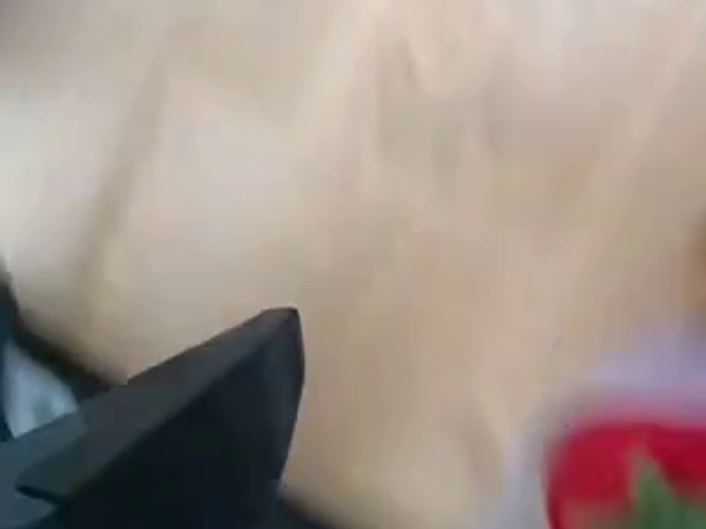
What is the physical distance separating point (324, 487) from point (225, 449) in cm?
20.5

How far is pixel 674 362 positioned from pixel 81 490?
0.196 m

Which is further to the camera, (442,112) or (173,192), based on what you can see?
(173,192)

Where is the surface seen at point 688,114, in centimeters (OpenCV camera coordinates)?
(9.6, -4.3, 20.5)

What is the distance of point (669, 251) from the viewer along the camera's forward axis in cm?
21.6

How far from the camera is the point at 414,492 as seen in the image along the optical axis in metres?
0.272

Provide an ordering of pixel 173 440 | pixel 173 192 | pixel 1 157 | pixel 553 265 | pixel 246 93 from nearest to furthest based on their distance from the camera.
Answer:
pixel 173 440 < pixel 553 265 < pixel 246 93 < pixel 173 192 < pixel 1 157

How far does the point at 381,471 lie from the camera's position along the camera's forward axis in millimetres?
276

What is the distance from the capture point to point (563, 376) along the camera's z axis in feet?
0.786

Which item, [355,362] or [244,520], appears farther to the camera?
[355,362]

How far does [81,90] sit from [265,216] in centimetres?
8.2

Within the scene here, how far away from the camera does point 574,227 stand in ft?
0.744

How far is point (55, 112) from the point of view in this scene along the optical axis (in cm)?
29.5

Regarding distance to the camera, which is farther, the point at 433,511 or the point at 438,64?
the point at 433,511

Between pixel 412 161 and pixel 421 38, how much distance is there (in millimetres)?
38

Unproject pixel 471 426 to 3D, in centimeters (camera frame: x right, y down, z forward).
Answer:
(4.0, 5.4, 25.7)

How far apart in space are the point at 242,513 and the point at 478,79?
16.5 cm

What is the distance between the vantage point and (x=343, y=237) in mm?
260

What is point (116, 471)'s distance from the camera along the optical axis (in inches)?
2.85

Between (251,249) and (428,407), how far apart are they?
0.082 meters

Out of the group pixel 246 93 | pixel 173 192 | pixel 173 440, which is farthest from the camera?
pixel 173 192

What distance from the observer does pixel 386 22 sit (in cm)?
23.6

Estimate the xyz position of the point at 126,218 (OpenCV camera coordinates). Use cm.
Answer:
(-8.0, -1.7, 29.4)
